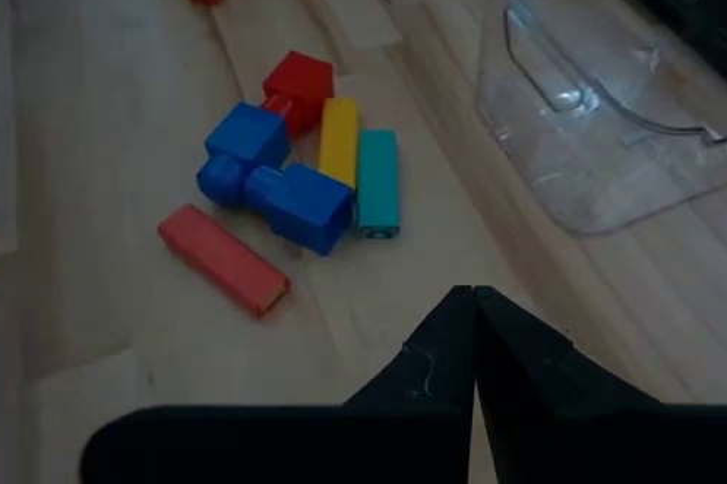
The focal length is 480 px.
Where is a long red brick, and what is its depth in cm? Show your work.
Location: (224, 259)
Edges: (207, 278), (238, 238)
Size in the image = √((238 - 207)² + (278 - 238)²) = 51 px
True size ≈ 2.6 cm
Depth = focal length × true size / size in the image = 480 × 2.6 / 51 = 24.5 cm
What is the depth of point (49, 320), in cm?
23.6
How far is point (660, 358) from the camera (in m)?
0.263
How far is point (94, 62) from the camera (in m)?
0.338
